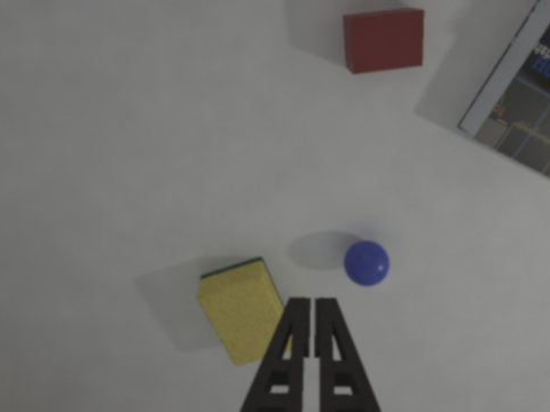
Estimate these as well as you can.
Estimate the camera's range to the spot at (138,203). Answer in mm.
roughly 351 millimeters

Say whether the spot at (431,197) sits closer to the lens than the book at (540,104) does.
no

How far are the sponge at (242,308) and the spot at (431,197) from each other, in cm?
roughly 18.7 centimeters

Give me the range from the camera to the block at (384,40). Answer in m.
roughly 0.274 meters

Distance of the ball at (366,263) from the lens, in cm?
roughly 34.5 centimeters

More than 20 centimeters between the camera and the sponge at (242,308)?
yes

